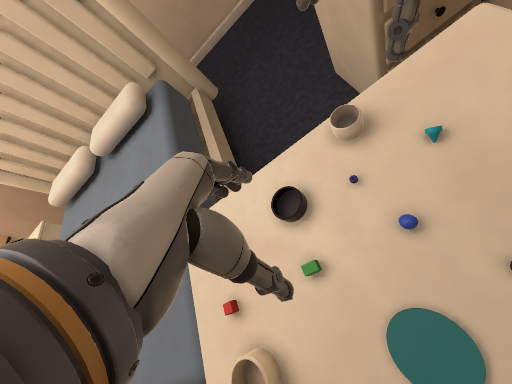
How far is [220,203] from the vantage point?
2.103ft

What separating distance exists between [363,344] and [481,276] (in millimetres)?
207

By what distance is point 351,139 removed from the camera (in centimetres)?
46.3

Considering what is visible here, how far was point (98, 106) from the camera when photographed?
170.0 cm

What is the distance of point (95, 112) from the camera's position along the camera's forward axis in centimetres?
171.8

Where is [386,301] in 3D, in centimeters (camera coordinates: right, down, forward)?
(22.4, 18.8, 34.4)

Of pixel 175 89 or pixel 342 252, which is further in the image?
pixel 175 89

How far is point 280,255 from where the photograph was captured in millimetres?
476

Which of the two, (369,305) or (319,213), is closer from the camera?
(369,305)

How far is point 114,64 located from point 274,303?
1.962 m

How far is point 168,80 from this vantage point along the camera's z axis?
5.647ft

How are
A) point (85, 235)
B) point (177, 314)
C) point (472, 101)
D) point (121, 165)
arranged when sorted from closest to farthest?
point (85, 235)
point (472, 101)
point (177, 314)
point (121, 165)

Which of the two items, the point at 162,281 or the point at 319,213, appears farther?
the point at 319,213

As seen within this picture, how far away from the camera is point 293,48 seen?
1796mm

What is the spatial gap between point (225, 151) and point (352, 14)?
3.260 ft

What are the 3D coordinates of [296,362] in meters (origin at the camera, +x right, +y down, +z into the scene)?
(0.079, 0.333, 0.391)

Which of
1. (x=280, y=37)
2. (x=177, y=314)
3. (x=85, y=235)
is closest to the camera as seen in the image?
(x=85, y=235)

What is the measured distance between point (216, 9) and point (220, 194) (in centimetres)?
319.2

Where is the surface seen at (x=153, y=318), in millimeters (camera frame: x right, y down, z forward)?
(-36, 44, 70)

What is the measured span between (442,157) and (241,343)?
0.564 meters

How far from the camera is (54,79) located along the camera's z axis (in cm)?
144.2

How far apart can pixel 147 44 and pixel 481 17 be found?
1.776 m

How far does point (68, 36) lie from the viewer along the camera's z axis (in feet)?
4.283
